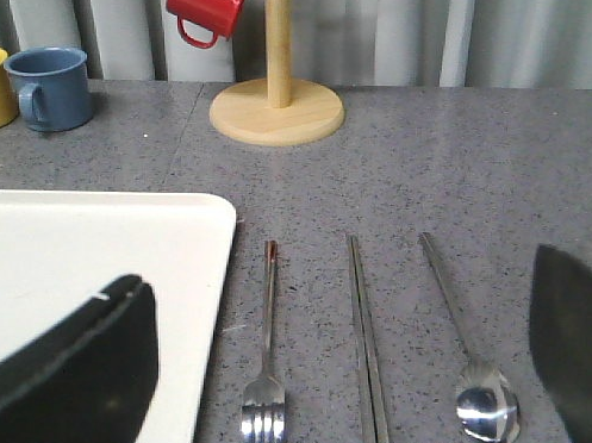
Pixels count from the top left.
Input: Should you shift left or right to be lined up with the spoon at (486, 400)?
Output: Looks like right.
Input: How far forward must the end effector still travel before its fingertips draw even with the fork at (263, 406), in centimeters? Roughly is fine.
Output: Estimated 17 cm.
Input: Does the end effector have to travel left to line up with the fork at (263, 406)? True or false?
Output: true
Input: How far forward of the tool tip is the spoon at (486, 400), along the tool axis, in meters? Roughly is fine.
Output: Estimated 0.18 m.
